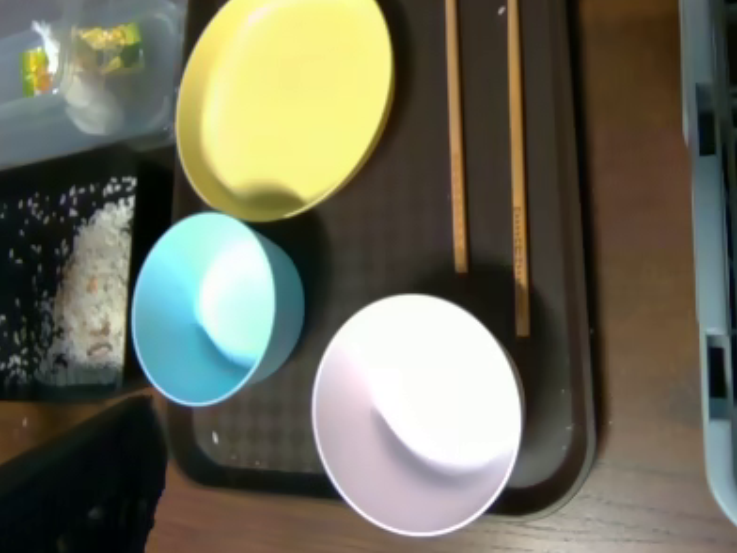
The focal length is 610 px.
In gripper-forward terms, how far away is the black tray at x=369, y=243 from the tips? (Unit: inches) 10.9in
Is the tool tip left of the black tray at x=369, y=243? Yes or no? No
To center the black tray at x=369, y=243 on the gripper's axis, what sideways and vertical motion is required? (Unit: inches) Left by 2.2in / down by 4.0in
